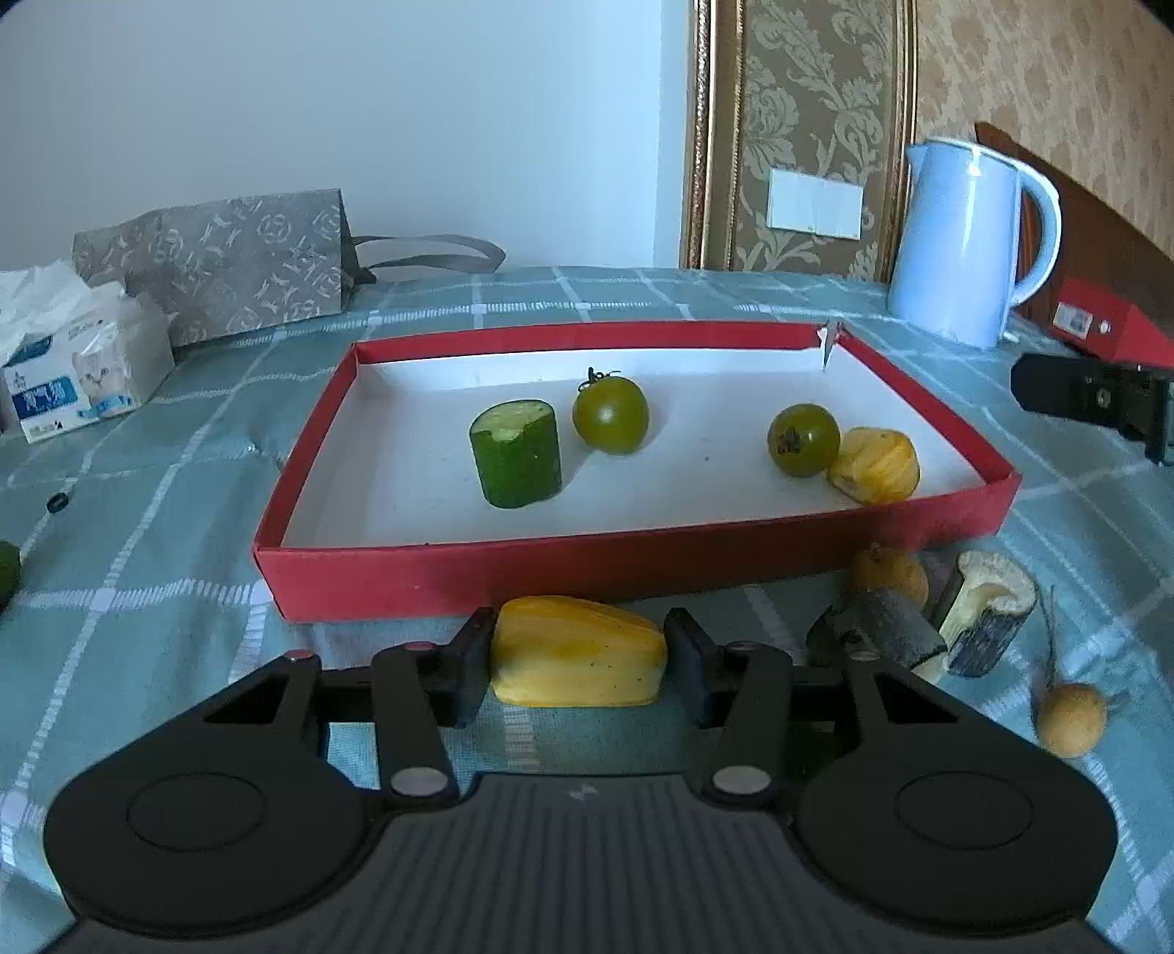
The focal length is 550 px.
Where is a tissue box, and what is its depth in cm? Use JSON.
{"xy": [128, 365], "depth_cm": 28.9}
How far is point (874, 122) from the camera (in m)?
0.62
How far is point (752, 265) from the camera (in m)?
0.73
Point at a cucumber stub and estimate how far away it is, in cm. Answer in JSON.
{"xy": [515, 435], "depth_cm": 19.8}
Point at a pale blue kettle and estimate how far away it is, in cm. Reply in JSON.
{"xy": [955, 286], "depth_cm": 47.1}
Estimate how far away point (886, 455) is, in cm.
22.1
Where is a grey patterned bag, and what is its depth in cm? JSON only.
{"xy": [230, 266], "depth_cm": 38.6}
